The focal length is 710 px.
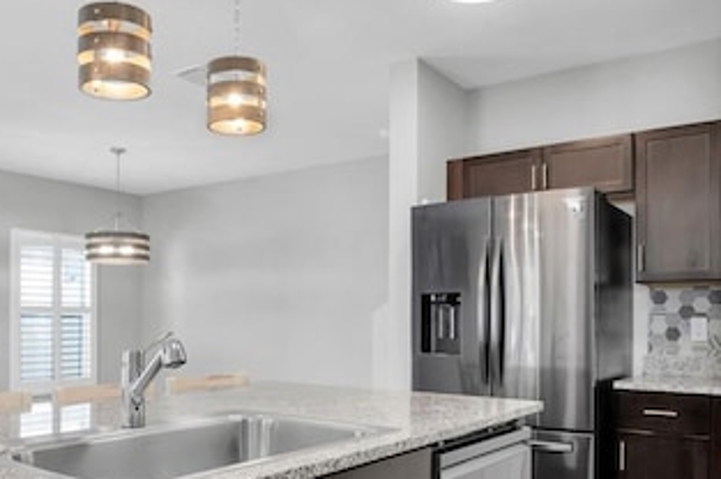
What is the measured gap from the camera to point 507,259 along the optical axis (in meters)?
3.56

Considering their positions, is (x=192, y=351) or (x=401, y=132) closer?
(x=401, y=132)

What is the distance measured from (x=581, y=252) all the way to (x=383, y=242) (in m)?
3.11

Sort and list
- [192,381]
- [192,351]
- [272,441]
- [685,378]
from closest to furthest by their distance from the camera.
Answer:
[272,441], [192,381], [685,378], [192,351]

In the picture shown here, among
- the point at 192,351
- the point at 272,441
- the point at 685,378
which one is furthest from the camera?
the point at 192,351

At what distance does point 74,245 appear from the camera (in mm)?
7257

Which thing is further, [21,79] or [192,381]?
[21,79]

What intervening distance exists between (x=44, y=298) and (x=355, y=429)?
600 cm

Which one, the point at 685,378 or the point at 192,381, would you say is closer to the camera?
the point at 192,381

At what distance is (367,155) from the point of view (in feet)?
21.3

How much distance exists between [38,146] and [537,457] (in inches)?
181

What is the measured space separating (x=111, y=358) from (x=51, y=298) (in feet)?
3.29

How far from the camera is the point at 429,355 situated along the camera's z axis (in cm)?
370

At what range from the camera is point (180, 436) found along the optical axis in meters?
1.88

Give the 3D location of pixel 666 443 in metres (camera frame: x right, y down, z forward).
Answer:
(1.40, 0.95, 3.37)

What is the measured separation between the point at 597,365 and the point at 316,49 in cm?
215

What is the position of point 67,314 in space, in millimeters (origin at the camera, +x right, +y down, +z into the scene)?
(-3103, 790, 7146)

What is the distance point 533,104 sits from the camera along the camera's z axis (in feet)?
14.7

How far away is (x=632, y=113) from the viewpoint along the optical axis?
4198 mm

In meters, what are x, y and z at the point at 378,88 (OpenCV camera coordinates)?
(0.09, -0.93, 4.62)

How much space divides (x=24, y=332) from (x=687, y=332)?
575cm

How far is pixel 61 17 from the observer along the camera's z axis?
133 inches

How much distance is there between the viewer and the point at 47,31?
3.50 metres
